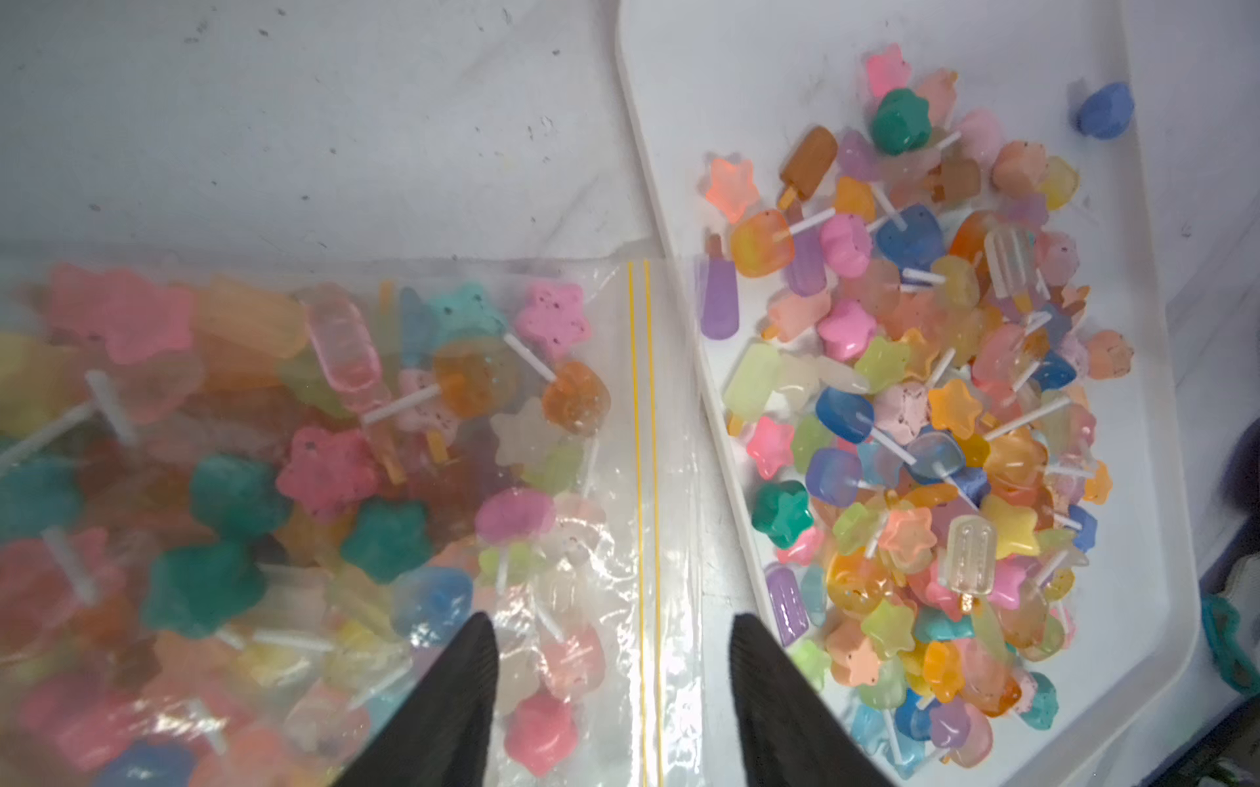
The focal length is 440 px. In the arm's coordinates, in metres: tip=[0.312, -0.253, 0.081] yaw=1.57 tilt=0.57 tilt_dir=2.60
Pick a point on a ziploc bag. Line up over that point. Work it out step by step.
Ziploc bag: at (308, 463)
Going straight down, the gripper lands at: (566, 546)
Offset right in the picture ≈ -0.071 m
Offset up in the picture ≈ 0.033 m
Picture right, in the arm's axes = (cos(yaw), sin(yaw)) = (cos(1.57), sin(1.57)) = (0.001, 1.000)
Picture up, in the arm's axes = (-sin(yaw), cos(yaw)) = (-1.000, 0.001)
Move = offset right · picture right + offset up · picture up = -0.071 · (0.001, 1.000) + 0.033 · (-1.000, 0.001) = (-0.033, -0.071) m
New position = tip + move = (0.312, -0.253) + (-0.033, -0.071) = (0.279, -0.324) m
Length of the move = √((-0.033)² + (-0.071)²) = 0.078 m
Lined up already (within 0.02 m)? 0.078 ≥ 0.02, so no
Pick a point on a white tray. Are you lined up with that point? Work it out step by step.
White tray: at (737, 72)
Going straight down, the gripper lands at: (566, 546)
Offset right in the picture ≈ 0.063 m
Offset up in the picture ≈ 0.161 m
Picture right, in the arm's axes = (cos(yaw), sin(yaw)) = (cos(1.57), sin(1.57)) = (0.001, 1.000)
Picture up, in the arm's axes = (-sin(yaw), cos(yaw)) = (-1.000, 0.001)
Move = offset right · picture right + offset up · picture up = 0.063 · (0.001, 1.000) + 0.161 · (-1.000, 0.001) = (-0.161, 0.063) m
New position = tip + move = (0.312, -0.253) + (-0.161, 0.063) = (0.151, -0.190) m
Length of the move = √((-0.161)² + 0.063²) = 0.173 m
Lined up (within 0.02 m)? 0.173 ≥ 0.02, so no
